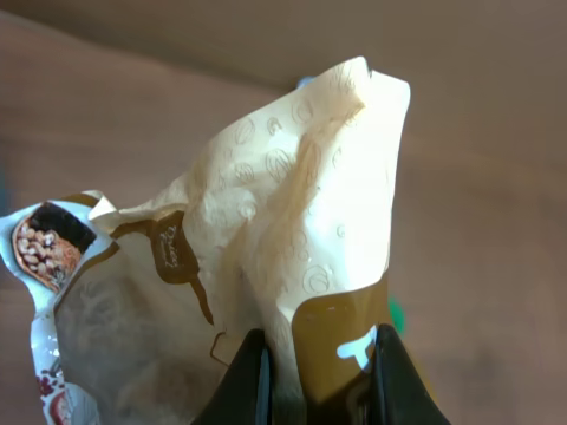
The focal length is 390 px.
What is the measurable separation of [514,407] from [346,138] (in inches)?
29.13

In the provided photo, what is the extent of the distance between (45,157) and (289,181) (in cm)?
54.2

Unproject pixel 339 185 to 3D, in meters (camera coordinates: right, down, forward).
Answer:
(0.012, -0.006, 0.079)

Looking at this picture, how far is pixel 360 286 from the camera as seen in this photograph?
76 millimetres

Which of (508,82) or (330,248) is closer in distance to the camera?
(330,248)

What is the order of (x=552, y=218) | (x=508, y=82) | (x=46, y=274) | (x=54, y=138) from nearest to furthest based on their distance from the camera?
(x=46, y=274)
(x=54, y=138)
(x=508, y=82)
(x=552, y=218)

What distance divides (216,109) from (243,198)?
56.2cm

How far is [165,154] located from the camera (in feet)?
1.895

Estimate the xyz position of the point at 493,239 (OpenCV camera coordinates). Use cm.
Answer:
(41.0, 5.2, 72.3)

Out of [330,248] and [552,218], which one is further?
[552,218]

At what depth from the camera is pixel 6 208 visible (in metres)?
0.492

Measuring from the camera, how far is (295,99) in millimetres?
96

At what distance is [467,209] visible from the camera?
72.4cm

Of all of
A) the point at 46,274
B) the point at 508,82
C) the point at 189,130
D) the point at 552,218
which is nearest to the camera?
the point at 46,274

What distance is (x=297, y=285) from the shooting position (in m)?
0.077

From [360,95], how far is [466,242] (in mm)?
698

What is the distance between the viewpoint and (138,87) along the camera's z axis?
23.56 inches

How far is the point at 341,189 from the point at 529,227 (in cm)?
84.9

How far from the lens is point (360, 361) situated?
7.6 centimetres

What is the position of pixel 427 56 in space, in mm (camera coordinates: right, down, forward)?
(232, -253, 603)

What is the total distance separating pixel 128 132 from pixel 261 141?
1.740ft

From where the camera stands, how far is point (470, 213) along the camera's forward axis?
0.725 meters

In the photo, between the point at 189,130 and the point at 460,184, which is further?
the point at 460,184
